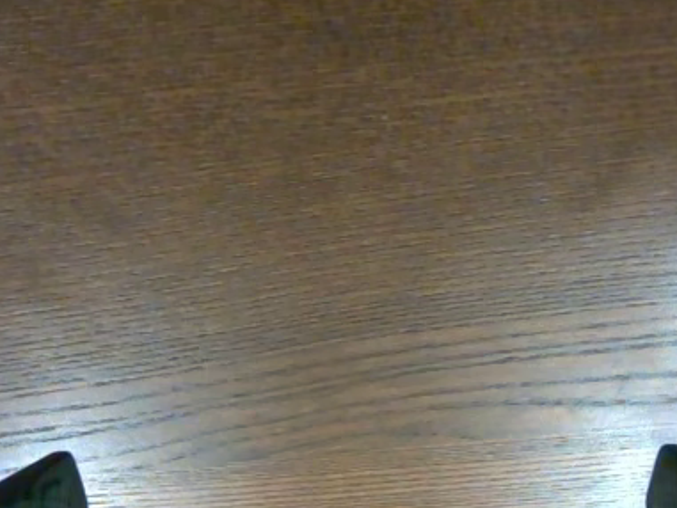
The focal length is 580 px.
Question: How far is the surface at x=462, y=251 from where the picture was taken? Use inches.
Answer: 6.4 inches, roughly.

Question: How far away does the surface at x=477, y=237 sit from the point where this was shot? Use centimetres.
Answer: 16.1 centimetres from the camera.

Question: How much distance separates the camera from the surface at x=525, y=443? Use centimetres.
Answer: 18.5 centimetres, roughly.

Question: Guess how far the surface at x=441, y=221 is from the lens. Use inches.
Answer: Estimated at 6.3 inches.

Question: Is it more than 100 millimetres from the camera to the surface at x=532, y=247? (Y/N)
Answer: Y.

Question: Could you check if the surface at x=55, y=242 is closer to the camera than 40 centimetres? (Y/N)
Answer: Y.

